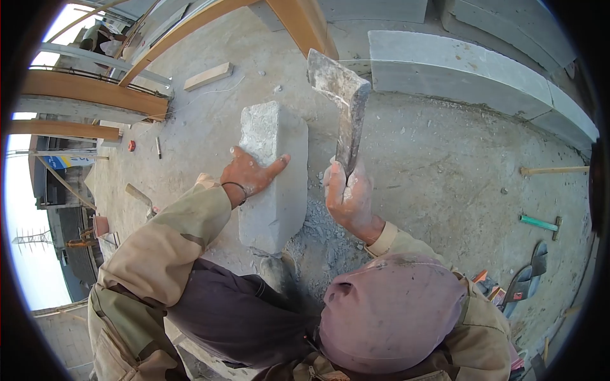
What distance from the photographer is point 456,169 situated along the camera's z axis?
1.448 ft

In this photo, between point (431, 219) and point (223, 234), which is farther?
point (223, 234)

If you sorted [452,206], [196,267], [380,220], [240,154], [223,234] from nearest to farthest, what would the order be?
[196,267], [380,220], [240,154], [452,206], [223,234]

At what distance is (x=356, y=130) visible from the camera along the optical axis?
219 millimetres

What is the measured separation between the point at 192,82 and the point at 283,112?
663 mm

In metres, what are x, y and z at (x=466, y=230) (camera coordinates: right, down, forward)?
(0.481, 0.129, 0.434)

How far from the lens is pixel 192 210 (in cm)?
24.9

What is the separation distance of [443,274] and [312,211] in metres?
0.455

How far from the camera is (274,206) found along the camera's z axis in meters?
0.396

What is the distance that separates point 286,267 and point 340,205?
1.337 ft

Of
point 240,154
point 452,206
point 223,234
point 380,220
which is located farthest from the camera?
point 223,234

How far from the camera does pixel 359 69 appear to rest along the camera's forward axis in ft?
1.685

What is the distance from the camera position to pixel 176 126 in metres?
0.786

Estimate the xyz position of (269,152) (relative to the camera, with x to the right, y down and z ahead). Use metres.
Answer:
(-0.077, -0.074, 0.392)

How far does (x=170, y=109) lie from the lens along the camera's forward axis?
0.806 m

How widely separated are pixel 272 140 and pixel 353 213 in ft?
0.722

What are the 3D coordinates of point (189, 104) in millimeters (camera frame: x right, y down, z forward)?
(-557, -398, 749)

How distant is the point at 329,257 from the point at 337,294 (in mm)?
408

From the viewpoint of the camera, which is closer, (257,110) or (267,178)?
(267,178)

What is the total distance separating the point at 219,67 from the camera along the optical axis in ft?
2.130

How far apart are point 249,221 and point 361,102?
0.334 meters

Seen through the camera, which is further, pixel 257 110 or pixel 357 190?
pixel 257 110

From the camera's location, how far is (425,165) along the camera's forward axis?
0.472 meters
